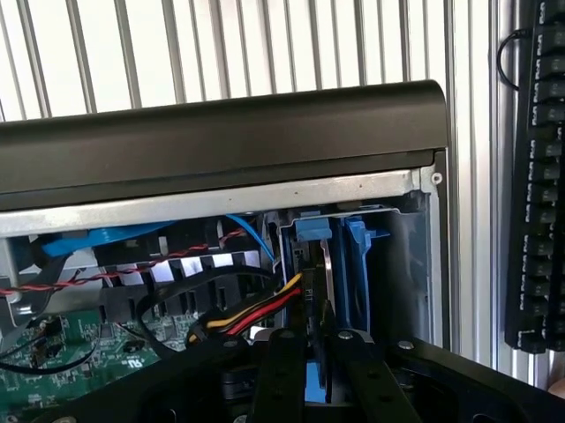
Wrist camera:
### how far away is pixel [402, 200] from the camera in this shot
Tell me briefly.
Approximately 17.2 centimetres.

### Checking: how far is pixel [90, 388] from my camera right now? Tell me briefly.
Maybe 32.6 centimetres.

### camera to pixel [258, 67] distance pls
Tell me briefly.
Approximately 30.8 centimetres.

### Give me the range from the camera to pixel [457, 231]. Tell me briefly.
Approximately 33.8 centimetres.

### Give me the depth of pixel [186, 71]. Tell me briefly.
I'd estimate 30.7 centimetres.

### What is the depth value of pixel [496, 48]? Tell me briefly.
Looks like 31.1 centimetres.

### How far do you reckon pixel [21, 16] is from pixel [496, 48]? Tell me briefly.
41.7 centimetres

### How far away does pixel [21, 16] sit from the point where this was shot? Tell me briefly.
29.3 centimetres or so.

